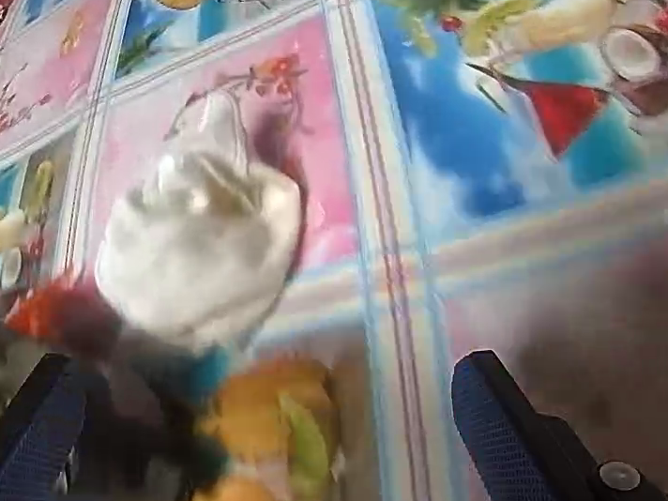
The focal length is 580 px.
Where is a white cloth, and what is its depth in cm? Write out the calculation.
Location: (199, 247)
Opposite edges: (142, 181), (282, 287)
Size in pixels = sqrt((282 - 142)^2 + (287 - 181)^2) = 176 px
Real size ≈ 5.7 cm
Distance from the camera = focal length * real size / size in pixels = 580 * 5.7 / 176 = 18.8 cm
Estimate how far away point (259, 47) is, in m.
0.262
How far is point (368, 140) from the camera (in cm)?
20.6
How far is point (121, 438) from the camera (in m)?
0.155
